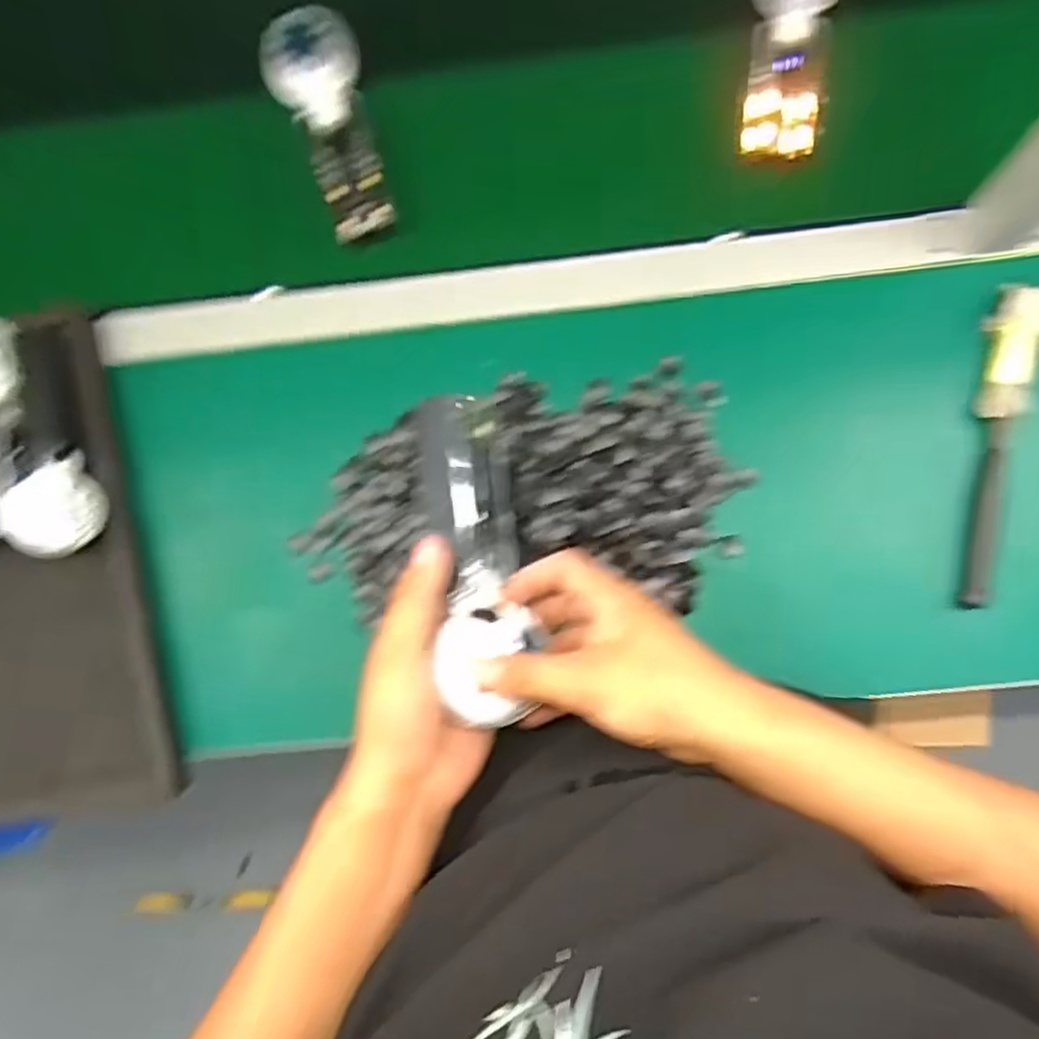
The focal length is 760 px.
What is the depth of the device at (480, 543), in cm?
39.8
